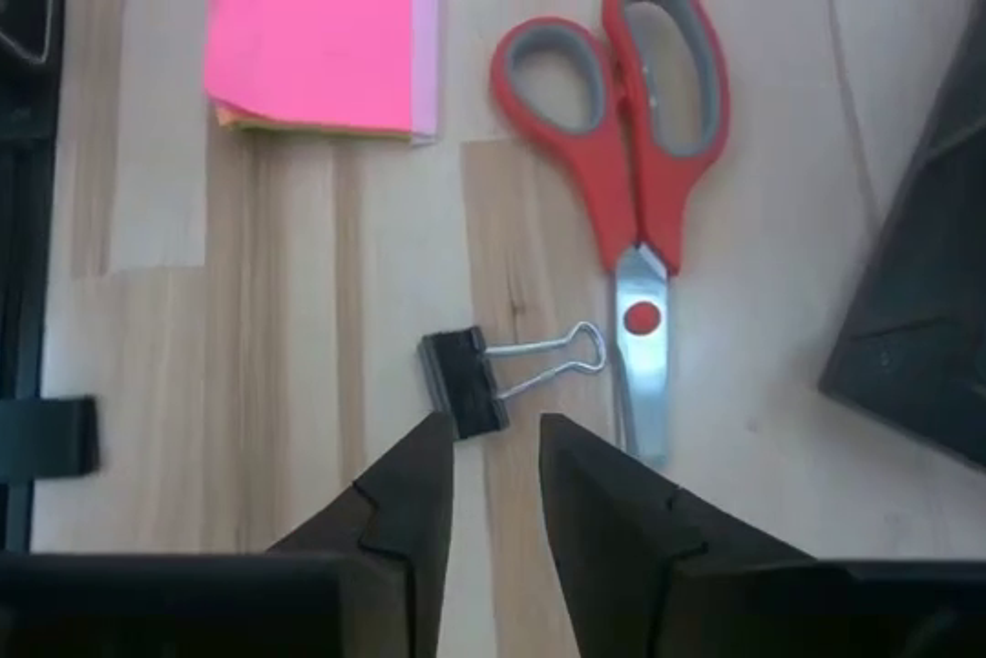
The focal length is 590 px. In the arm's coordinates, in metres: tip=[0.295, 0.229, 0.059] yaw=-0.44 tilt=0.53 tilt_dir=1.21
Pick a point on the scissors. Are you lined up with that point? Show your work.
Scissors: at (632, 174)
Where the gripper would land: (487, 435)
Error right in the picture ~ 0.049 m
Error up in the picture ~ 0.085 m
Picture right, in the arm's axes = (cos(yaw), sin(yaw)) = (cos(-0.44), sin(-0.44)) = (0.905, -0.426)
Picture up, in the arm's axes = (-sin(yaw), cos(yaw)) = (0.426, 0.905)
Move = error right * picture right + error up * picture up = 0.049 * (0.905, -0.426) + 0.085 * (0.426, 0.905) = (0.081, 0.056) m
Target = tip + move = (0.295, 0.229) + (0.081, 0.056) = (0.376, 0.285) m
Length of the move = sqrt(0.081**2 + 0.056**2) = 0.098 m
Lined up (within 0.02 m)? 0.098 >= 0.02, so no
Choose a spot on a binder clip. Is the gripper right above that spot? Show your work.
Binder clip: at (482, 371)
Where the gripper would land: (487, 435)
Error right in the picture ~ -0.001 m
Error up in the picture ~ 0.019 m
Picture right, in the arm's axes = (cos(yaw), sin(yaw)) = (cos(-0.44), sin(-0.44)) = (0.905, -0.426)
Picture up, in the arm's axes = (-sin(yaw), cos(yaw)) = (0.426, 0.905)
Move = error right * picture right + error up * picture up = -0.001 * (0.905, -0.426) + 0.019 * (0.426, 0.905) = (0.007, 0.018) m
Target = tip + move = (0.295, 0.229) + (0.007, 0.018) = (0.302, 0.247) m
Length of the move = sqrt(0.007**2 + 0.018**2) = 0.019 m
Lined up (within 0.02 m)? 0.019 < 0.02, so yes
